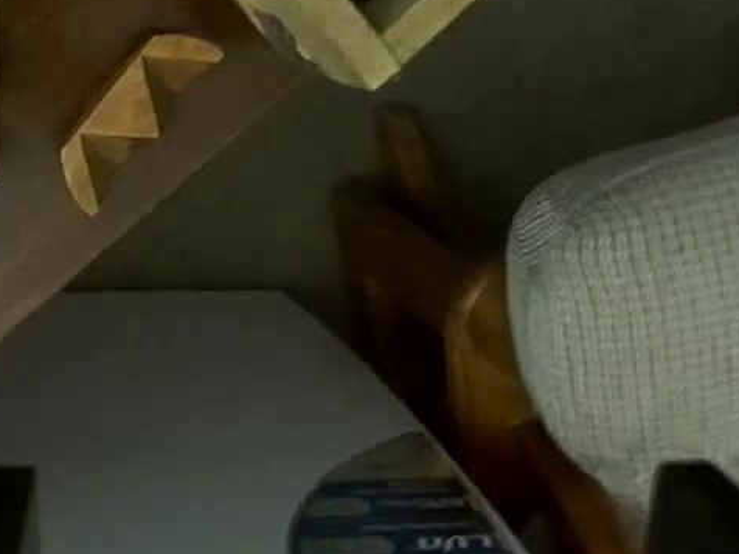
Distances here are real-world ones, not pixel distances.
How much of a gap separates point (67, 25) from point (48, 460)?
0.312 m

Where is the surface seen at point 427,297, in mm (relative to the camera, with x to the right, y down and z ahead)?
(36, 14, 786)

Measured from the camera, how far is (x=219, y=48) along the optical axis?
1.347 feet

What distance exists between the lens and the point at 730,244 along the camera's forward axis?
62.0 cm

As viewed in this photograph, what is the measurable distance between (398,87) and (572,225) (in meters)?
0.438

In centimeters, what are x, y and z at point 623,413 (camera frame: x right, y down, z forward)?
(13.2, 7.4, 64.5)

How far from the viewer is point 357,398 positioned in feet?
2.457

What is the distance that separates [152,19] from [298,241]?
601 mm

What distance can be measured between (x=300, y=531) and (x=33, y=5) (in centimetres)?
29.9

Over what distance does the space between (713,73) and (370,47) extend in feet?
2.861

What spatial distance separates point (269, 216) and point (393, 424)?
1.101 feet

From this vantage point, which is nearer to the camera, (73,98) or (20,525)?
(20,525)

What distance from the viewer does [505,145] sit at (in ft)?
3.550

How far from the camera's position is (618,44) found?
1.091m

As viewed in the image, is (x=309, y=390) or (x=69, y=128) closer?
(x=69, y=128)

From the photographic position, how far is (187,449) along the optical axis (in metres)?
0.663

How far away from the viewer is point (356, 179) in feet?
3.328

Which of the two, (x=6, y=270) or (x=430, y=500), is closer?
(x=6, y=270)

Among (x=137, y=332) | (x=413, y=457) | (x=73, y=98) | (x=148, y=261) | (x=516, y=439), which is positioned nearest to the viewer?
(x=73, y=98)

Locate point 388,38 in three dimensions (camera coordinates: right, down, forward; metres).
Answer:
(0.004, -0.065, 0.323)

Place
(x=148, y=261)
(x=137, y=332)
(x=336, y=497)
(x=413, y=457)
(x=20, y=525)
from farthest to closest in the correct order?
1. (x=148, y=261)
2. (x=137, y=332)
3. (x=413, y=457)
4. (x=336, y=497)
5. (x=20, y=525)

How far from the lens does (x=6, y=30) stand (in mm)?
401

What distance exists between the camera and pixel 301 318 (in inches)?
35.36
